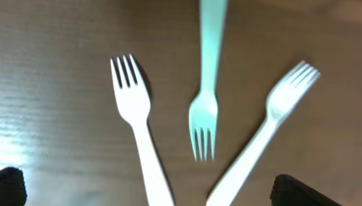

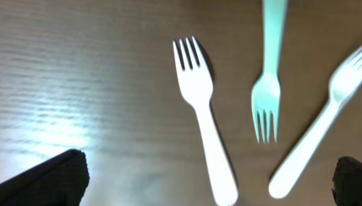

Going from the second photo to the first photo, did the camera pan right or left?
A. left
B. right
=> B.
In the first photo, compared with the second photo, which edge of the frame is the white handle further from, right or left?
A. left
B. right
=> B.
